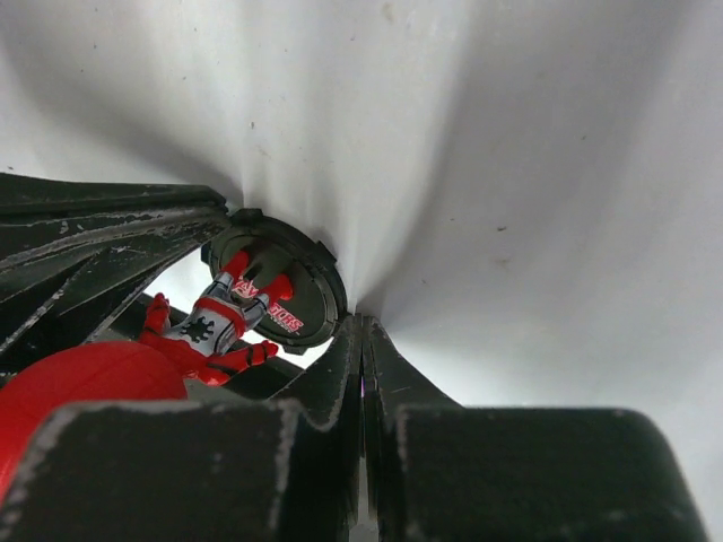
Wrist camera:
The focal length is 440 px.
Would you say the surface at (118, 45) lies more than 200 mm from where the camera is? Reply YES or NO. NO
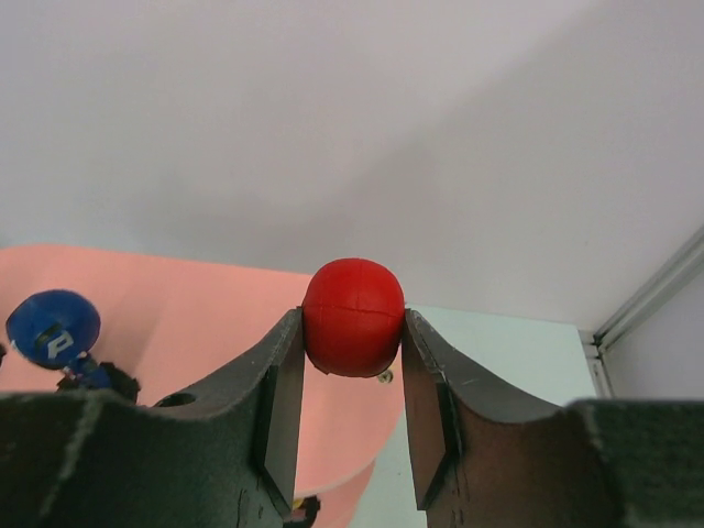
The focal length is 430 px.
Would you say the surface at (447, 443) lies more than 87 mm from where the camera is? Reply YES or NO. NO
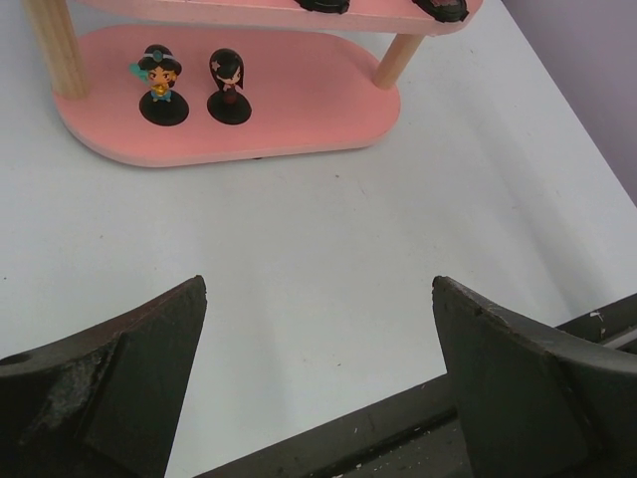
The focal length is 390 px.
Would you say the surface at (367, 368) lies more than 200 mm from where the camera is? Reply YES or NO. YES
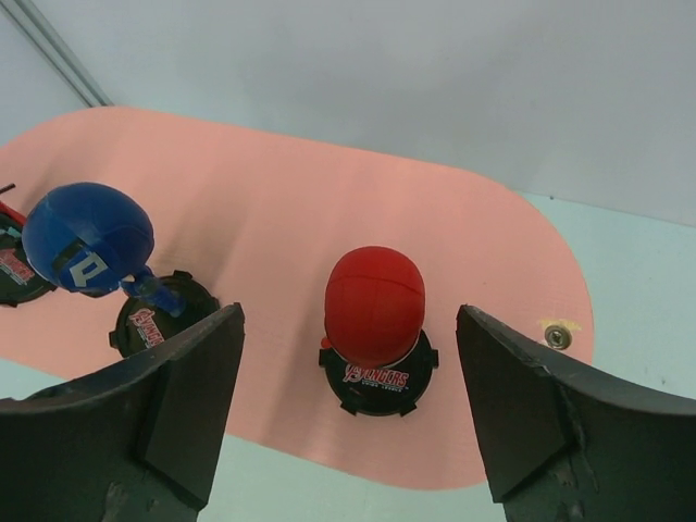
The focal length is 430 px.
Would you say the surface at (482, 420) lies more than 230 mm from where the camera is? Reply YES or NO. NO
